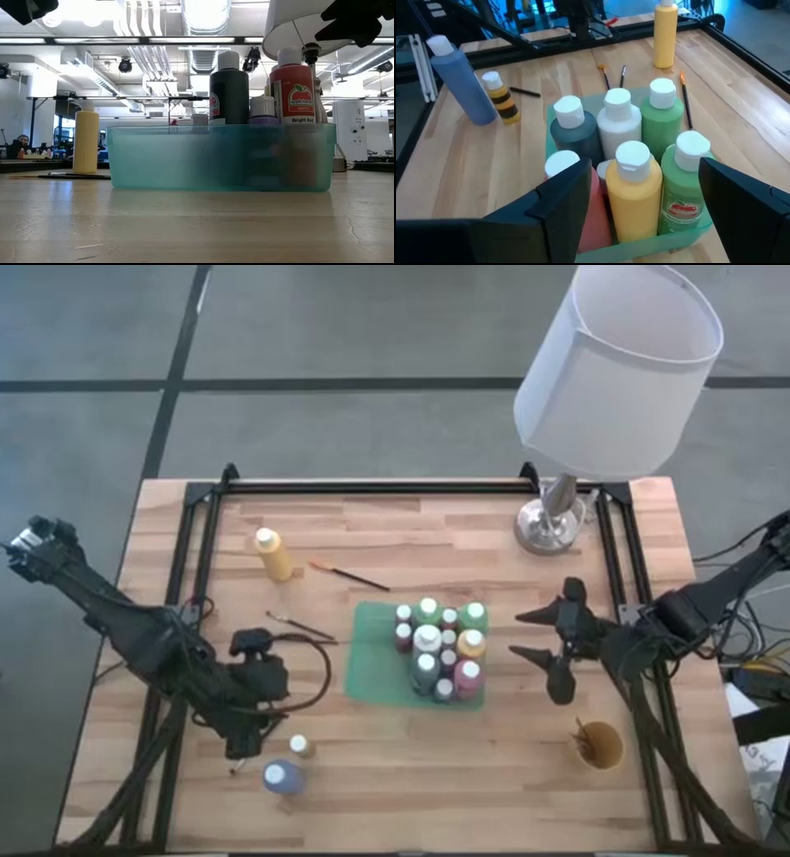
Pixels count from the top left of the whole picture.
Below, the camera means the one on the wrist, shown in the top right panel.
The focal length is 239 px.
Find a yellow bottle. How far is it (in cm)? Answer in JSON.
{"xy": [633, 191], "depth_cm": 19.1}
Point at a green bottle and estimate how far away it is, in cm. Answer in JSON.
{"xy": [683, 191], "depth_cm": 20.1}
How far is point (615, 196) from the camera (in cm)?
19.7
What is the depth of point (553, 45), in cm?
65.3
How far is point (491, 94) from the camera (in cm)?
41.7
